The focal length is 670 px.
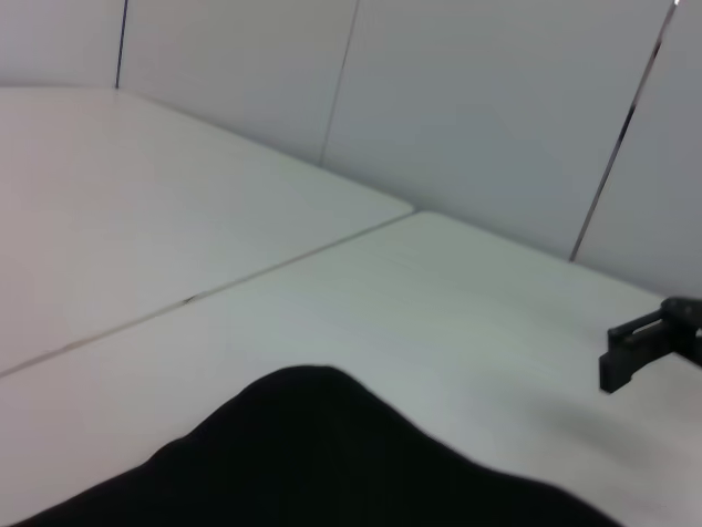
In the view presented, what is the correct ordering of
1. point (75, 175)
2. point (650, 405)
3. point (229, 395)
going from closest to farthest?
point (229, 395) < point (650, 405) < point (75, 175)

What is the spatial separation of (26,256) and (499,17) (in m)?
0.60

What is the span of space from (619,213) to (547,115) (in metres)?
0.15

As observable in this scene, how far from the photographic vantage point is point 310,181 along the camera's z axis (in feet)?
2.94

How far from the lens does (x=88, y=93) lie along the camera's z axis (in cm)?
100.7

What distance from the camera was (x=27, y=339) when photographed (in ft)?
1.38

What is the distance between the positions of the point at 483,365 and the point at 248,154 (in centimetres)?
51.9

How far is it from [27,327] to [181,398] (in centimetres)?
11.5

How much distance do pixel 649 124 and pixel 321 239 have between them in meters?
0.41

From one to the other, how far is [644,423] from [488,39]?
51.3 cm

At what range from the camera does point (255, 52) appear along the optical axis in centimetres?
97.3

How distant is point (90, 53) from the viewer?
40.17 inches

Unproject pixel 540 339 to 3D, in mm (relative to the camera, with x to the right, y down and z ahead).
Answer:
(172, 69, 616)

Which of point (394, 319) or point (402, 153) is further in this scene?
point (402, 153)

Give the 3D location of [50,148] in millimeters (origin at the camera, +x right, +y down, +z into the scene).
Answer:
(-331, -126, 746)

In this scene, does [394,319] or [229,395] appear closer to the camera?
[229,395]

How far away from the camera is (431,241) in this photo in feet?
2.63

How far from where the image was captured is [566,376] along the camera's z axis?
55.9 centimetres

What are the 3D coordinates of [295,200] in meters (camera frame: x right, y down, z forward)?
(-0.067, -0.075, 0.806)

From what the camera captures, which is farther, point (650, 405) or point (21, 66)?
point (21, 66)

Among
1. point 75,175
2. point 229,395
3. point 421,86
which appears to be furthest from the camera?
point 421,86

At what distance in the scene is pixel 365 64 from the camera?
911 mm

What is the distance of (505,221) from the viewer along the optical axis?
894 millimetres
